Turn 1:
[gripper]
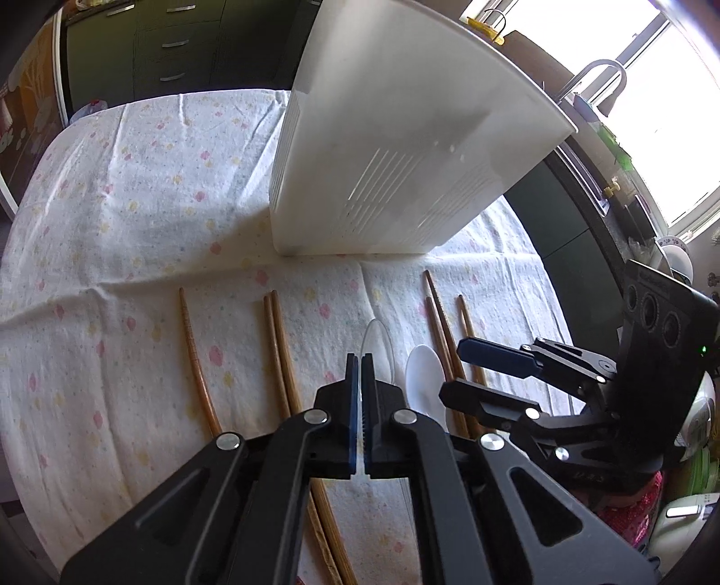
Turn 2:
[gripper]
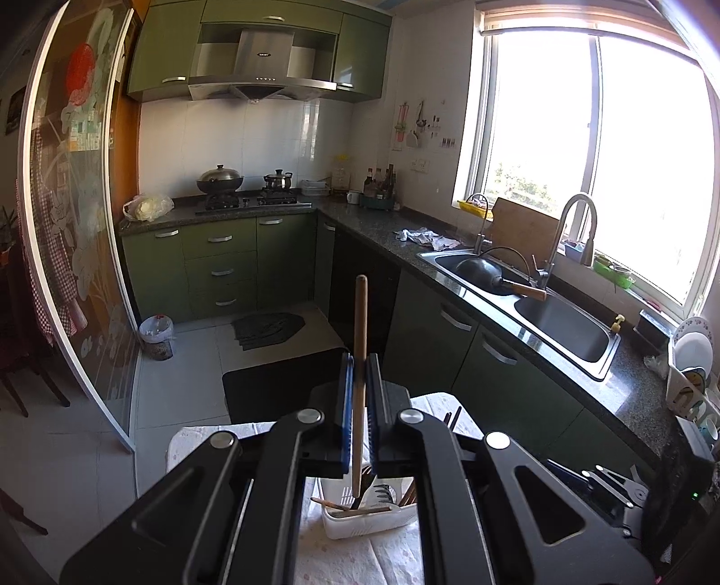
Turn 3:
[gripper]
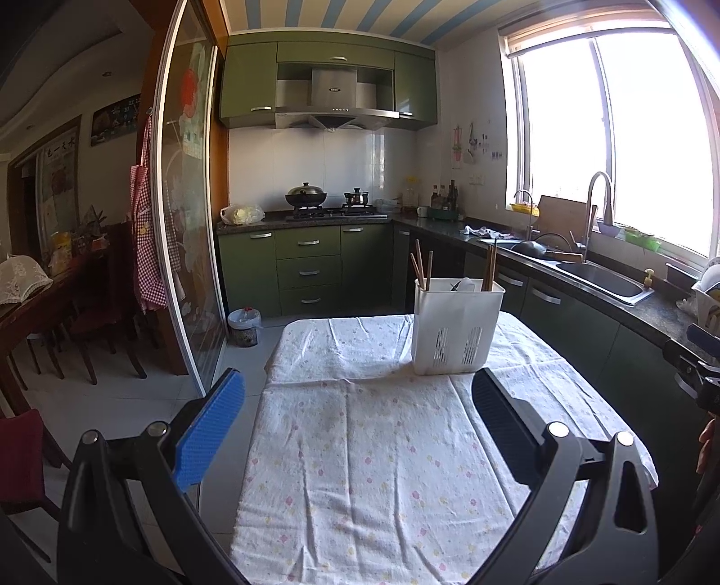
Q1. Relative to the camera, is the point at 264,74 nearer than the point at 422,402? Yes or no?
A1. no

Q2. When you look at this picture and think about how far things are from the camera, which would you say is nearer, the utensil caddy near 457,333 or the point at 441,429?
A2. The point at 441,429.

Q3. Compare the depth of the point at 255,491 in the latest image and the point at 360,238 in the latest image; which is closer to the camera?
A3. The point at 255,491 in the latest image, it seems.

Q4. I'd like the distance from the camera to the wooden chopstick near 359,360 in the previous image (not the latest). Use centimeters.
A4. The depth is 12.6 centimeters.

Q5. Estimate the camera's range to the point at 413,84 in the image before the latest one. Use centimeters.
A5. The point at 413,84 in the image before the latest one sits about 145.4 centimeters away.

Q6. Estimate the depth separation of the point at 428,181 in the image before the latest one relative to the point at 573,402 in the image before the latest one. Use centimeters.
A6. By about 110.3 centimeters.

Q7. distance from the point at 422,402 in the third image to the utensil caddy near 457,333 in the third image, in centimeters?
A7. My estimate is 12.5 centimeters.

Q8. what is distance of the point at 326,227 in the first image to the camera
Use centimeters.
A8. The point at 326,227 in the first image sits about 15.6 centimeters away.

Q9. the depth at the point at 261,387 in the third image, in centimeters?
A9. Roughly 145.2 centimeters.

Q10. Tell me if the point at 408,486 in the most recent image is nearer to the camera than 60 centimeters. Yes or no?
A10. yes

